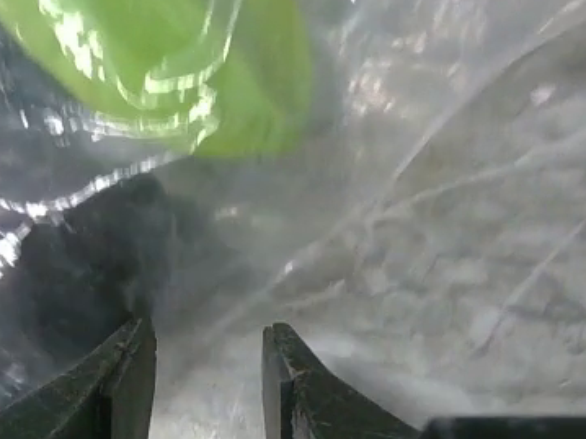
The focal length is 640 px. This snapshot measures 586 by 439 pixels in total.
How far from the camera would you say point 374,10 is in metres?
0.169

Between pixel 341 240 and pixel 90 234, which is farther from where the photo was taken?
pixel 90 234

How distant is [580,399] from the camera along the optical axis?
157mm

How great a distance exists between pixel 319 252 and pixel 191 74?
5.6cm

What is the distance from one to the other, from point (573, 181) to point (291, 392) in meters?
0.096

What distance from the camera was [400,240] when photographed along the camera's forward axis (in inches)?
6.57

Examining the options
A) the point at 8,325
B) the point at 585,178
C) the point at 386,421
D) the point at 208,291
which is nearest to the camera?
the point at 386,421

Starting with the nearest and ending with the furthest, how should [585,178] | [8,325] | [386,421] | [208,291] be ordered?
[386,421] → [585,178] → [208,291] → [8,325]

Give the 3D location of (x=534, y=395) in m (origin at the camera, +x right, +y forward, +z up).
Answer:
(0.058, 0.159, -0.043)

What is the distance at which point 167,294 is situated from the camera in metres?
0.182

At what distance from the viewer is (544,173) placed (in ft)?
0.523

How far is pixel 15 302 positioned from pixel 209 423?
0.076m

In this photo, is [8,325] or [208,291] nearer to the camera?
[208,291]

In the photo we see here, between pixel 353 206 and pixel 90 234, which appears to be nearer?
pixel 353 206

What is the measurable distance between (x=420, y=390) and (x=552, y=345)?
33 millimetres

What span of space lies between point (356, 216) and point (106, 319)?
3.29 inches

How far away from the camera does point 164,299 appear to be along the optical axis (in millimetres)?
182

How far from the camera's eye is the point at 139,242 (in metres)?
0.188

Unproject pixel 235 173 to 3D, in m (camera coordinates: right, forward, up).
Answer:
(-0.016, 0.177, 0.012)

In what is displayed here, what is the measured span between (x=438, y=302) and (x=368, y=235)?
0.080 feet

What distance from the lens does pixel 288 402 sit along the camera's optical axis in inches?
3.88

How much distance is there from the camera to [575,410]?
0.157m

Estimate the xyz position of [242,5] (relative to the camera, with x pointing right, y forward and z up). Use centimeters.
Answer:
(-1.3, 16.8, 5.5)
